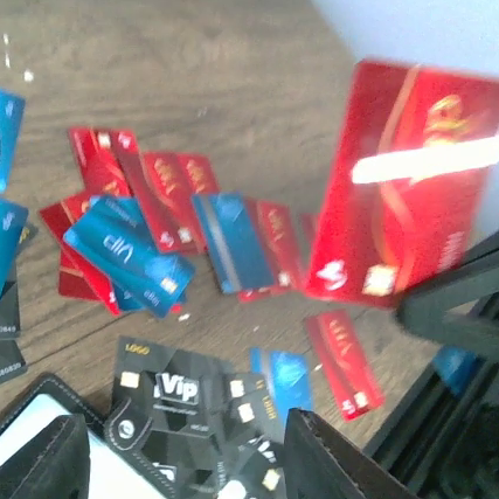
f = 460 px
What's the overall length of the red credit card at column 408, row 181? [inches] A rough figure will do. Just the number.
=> 3
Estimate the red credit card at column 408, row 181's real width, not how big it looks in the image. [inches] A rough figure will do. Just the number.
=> 2
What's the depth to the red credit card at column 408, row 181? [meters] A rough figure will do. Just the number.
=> 0.16
